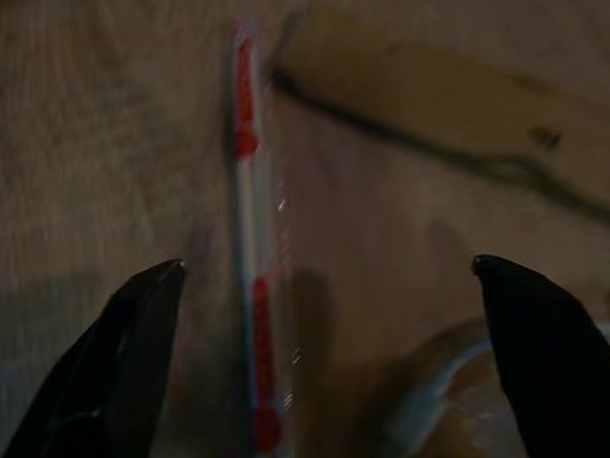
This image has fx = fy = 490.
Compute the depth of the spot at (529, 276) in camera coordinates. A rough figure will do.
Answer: 99 mm.
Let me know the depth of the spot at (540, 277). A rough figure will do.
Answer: 99 mm.
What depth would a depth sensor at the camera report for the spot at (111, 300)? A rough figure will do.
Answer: 88 mm.
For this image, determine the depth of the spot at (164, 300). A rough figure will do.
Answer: 97 mm.
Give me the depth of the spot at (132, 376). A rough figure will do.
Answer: 77 mm.
